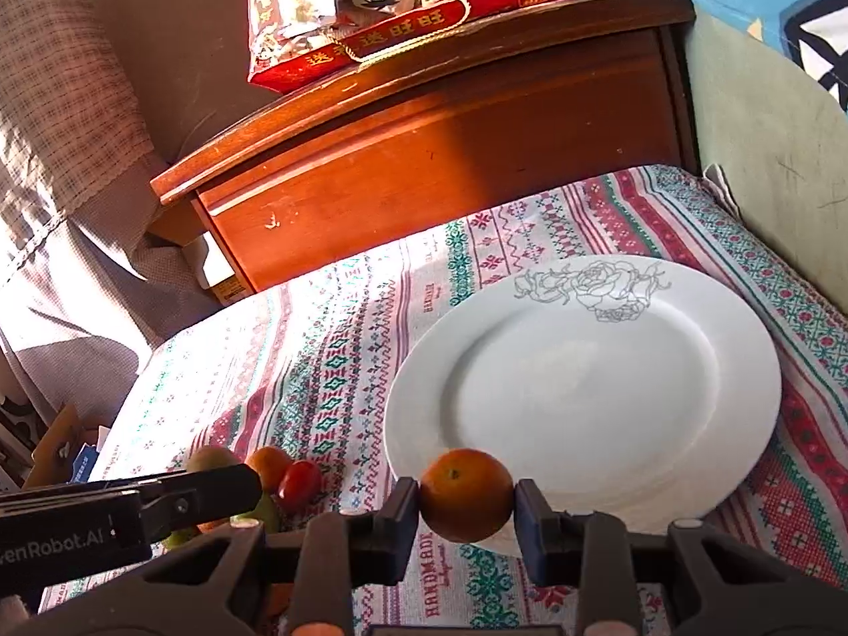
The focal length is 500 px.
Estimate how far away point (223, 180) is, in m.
0.398
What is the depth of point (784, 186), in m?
0.251
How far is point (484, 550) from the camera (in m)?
0.203
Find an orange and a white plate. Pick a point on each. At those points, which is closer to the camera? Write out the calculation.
Orange: pixel (468, 492), depth: about 13.5 cm
White plate: pixel (623, 383), depth: about 24.2 cm
Compare the depths: 13.5 < 24.2
Answer: orange
